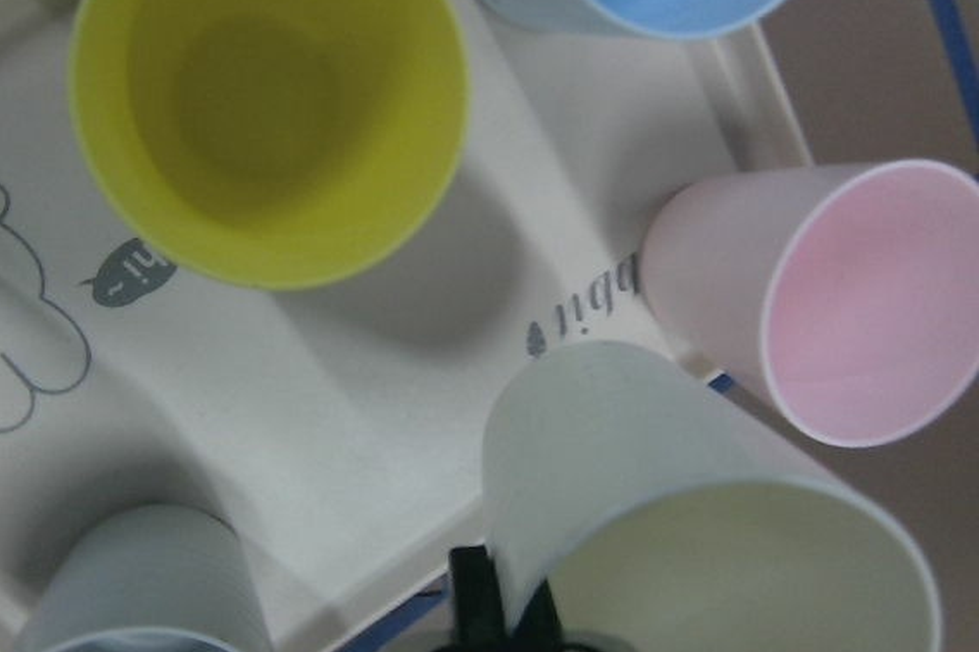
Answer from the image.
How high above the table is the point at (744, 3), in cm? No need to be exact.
8
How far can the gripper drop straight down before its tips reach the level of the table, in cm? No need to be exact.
11
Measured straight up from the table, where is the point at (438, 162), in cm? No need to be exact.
8
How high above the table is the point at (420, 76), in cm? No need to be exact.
7
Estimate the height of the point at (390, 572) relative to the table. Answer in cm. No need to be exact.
0
